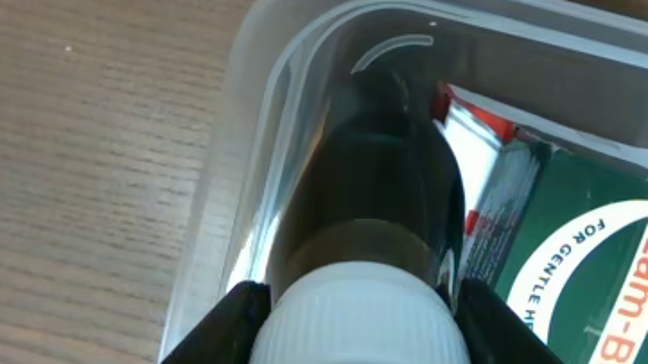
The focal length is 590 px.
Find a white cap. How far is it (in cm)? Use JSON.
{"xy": [361, 361], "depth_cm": 6.6}
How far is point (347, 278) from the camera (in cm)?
7.8
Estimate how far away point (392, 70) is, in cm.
18.0
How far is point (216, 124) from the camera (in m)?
0.191
